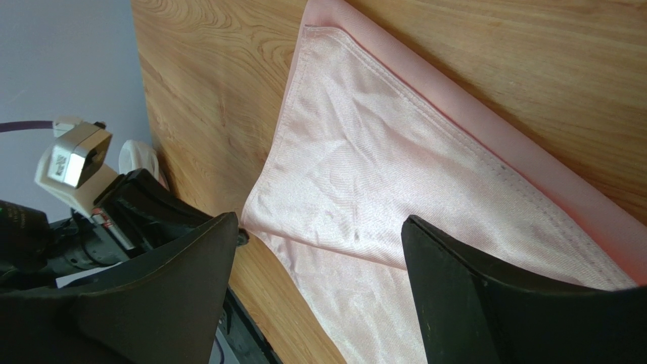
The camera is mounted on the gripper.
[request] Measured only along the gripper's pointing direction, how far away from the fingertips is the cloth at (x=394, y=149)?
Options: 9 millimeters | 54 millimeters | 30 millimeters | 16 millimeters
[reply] 54 millimeters
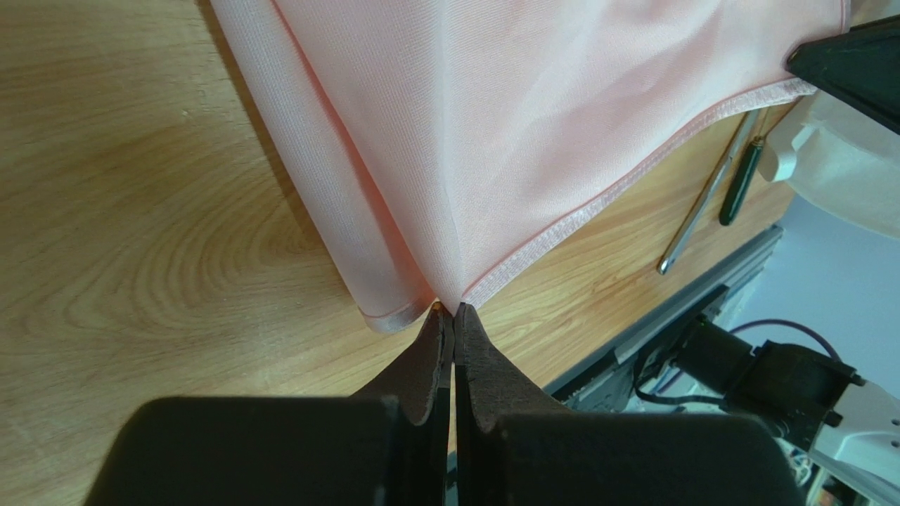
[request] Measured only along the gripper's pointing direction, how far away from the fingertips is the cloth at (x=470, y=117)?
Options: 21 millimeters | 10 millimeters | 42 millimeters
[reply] 42 millimeters
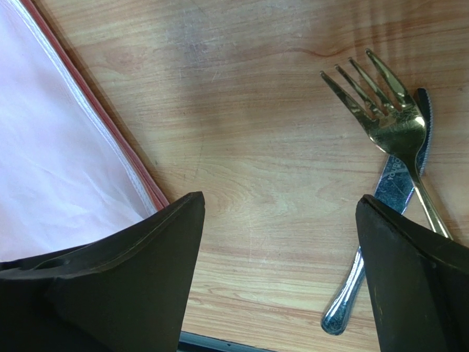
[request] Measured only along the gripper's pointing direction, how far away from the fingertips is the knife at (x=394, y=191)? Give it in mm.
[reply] 10 millimeters
